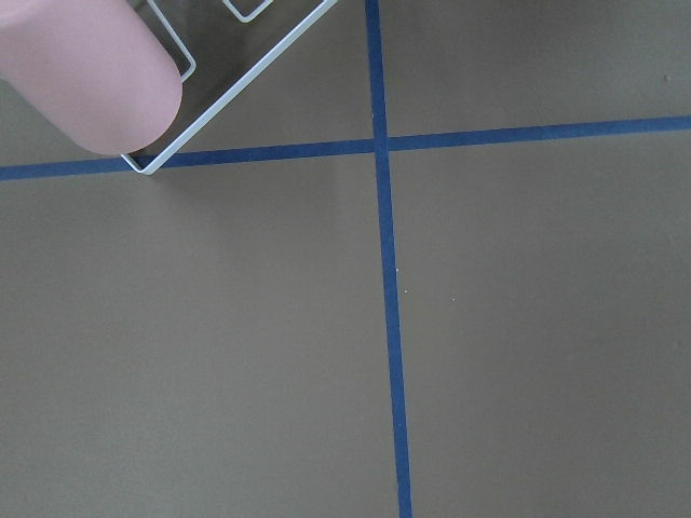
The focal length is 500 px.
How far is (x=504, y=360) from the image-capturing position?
366 mm

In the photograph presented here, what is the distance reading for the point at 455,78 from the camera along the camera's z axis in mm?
357

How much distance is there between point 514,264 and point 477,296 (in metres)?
0.04

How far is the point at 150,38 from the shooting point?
0.27m

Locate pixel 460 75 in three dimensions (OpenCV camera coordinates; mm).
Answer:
(81, -133, 356)

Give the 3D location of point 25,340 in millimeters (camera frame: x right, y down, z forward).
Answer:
(-237, 58, 371)

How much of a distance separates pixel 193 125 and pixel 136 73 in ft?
0.30

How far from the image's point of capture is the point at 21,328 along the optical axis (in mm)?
370

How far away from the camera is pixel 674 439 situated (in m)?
0.37

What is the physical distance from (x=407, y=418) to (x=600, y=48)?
29.9cm

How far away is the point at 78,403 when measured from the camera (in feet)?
1.22

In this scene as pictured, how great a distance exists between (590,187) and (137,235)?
328 mm

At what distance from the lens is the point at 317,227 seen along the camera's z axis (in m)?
0.36

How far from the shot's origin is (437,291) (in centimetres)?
36.4
